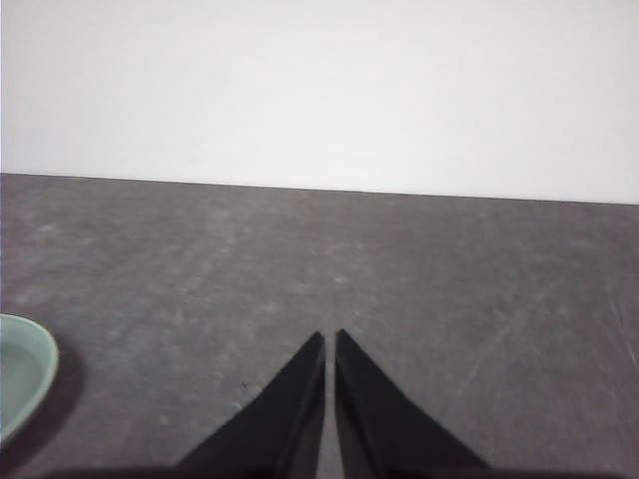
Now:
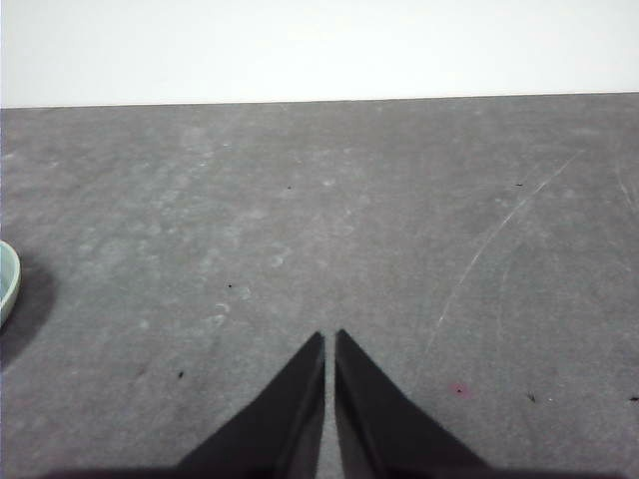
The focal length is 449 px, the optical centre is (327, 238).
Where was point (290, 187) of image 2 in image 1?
[304, 281]
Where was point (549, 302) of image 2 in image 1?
[539, 427]
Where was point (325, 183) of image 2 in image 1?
[338, 279]
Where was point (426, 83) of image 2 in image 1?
[435, 182]
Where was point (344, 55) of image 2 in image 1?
[361, 153]
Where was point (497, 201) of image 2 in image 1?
[496, 312]
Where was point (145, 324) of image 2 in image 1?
[164, 420]
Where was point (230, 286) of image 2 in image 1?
[244, 385]
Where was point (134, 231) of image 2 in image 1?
[159, 318]
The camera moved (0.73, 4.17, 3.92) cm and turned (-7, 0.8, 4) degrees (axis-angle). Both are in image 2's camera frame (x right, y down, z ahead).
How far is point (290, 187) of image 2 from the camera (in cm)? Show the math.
Same point in image 1: (304, 281)
Lens distortion: small
Without the rotation = (304, 281) rotated by (7, -0.8, -4) degrees = (299, 228)
Shift in y = 228 − 187 = 41 px
Pixels from centre = 228 − 238 = -10 px
Depth = (focal length × move down − pixels from centre × move ahead) / shift = (449 × 4.17 − (-10) × 3.92) / 41 = (1872.33 − (-39.2)) / 41 = 1911.53 / 41 = 46.6 cm
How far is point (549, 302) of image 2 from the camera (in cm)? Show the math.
Same point in image 1: (539, 427)
Lens distortion: small
Without the rotation = (539, 427) rotated by (7, -0.8, -4) degrees = (533, 350)
Shift in y = 350 − 302 = 48 px
Pixels from centre = 350 − 238 = 112 px
Depth = (focal length × move down − pixels from centre × move ahead) / shift = (449 × 4.17 − 112 × 3.92) / 48 = (1872.33 − 439.04) / 48 = 1433.29 / 48 = 29.9 cm
